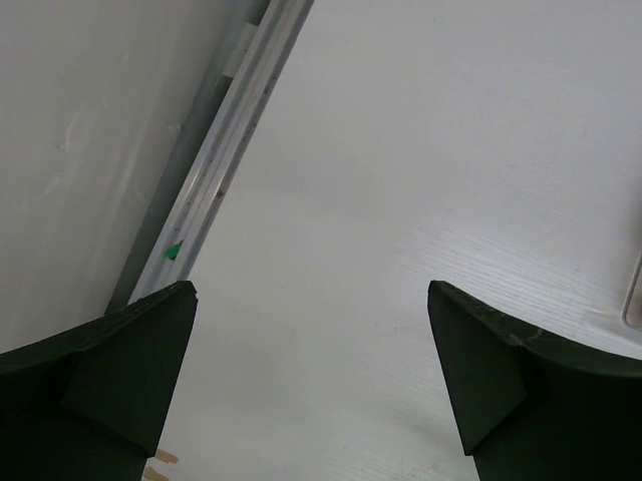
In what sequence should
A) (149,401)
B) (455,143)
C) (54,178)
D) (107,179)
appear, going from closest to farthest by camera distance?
(149,401)
(54,178)
(107,179)
(455,143)

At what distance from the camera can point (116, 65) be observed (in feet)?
1.014

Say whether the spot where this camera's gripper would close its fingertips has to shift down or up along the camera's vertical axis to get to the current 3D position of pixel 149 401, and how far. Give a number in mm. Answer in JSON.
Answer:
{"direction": "down", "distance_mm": 29}

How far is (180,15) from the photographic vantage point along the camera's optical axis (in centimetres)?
36.7

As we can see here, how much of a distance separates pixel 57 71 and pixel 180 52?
6.11 inches

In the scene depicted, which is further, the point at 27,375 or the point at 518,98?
the point at 518,98

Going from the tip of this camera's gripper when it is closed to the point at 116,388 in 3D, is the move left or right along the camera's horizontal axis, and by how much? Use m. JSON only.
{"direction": "left", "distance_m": 0.045}

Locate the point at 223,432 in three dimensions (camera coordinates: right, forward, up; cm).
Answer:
(-9.1, 35.1, -16.8)

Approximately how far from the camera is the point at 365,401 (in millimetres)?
352

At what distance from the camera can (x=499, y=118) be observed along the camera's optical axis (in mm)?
390

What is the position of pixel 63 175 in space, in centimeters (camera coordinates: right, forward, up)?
(-19.8, 29.6, 5.4)

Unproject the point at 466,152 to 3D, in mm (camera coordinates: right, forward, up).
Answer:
(141, 385, 92)

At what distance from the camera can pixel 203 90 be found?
460 mm

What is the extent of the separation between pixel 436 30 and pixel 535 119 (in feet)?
0.449

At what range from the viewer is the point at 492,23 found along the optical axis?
0.406 m

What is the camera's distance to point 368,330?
362mm

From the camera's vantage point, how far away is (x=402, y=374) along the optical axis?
0.355 meters

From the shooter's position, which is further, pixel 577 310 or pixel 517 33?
pixel 517 33

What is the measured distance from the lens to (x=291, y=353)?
0.360 metres

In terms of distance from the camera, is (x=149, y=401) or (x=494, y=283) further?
(x=494, y=283)

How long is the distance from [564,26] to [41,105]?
48.0 centimetres

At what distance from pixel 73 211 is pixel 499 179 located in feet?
1.258

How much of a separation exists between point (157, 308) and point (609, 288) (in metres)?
0.400

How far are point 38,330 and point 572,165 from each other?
51.3cm

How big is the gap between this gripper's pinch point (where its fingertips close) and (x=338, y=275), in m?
0.221

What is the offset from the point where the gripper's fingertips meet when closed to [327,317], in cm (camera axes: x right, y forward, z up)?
(0.9, 21.5, -5.0)

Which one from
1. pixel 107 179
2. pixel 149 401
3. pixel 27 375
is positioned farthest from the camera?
pixel 107 179
